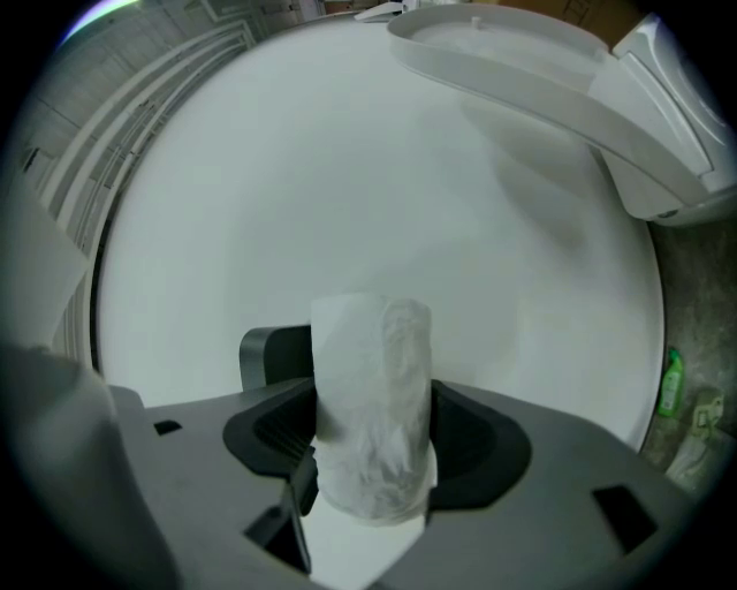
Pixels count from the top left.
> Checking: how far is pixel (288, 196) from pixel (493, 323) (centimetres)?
34
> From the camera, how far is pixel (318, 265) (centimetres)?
21
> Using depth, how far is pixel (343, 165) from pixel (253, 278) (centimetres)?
22
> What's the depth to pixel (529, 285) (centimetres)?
19
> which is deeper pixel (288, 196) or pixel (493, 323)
pixel (288, 196)
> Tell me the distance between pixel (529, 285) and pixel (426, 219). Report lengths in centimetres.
17
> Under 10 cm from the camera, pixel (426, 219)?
no
